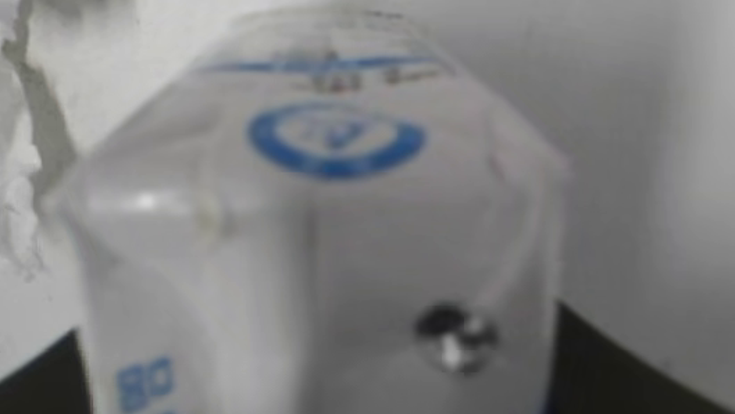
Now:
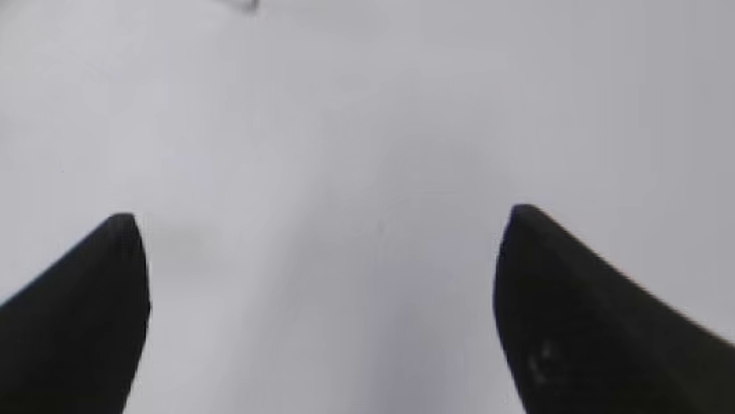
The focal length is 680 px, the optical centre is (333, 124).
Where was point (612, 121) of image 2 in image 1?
out of view
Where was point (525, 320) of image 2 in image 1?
on the gripper
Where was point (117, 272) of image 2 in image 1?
on the gripper
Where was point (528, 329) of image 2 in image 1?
on the gripper
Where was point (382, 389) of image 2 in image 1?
out of view
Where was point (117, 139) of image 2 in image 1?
out of view
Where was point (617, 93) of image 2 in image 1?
out of view
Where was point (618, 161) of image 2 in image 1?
out of view
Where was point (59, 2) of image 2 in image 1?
out of view
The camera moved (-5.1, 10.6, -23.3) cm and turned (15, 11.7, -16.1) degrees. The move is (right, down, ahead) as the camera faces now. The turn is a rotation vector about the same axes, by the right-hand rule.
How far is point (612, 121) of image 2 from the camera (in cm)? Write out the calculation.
In image 1: out of view, so can't triangulate
Estimated depth ~ 40.1 cm
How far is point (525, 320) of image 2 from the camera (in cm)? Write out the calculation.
In image 1: it moves with the camera, so can't triangulate
Estimated depth ~ 10.8 cm
